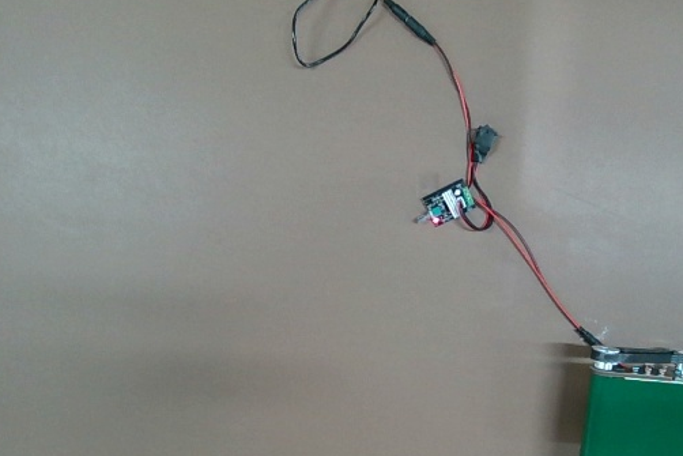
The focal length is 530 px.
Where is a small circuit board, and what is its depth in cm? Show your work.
Position in the image: (451, 202)
Endpoints: (416, 219), (469, 193)
Size in pixels = √((469 - 416)² + (219 - 193)²) = 59 px
Real size ≈ 6.5 cm
Depth = focal length · real size / size in pixels = 530 · 6.5 / 59 = 58.4 cm
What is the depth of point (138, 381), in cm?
59.4
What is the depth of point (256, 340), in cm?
59.3
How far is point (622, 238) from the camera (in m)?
0.591
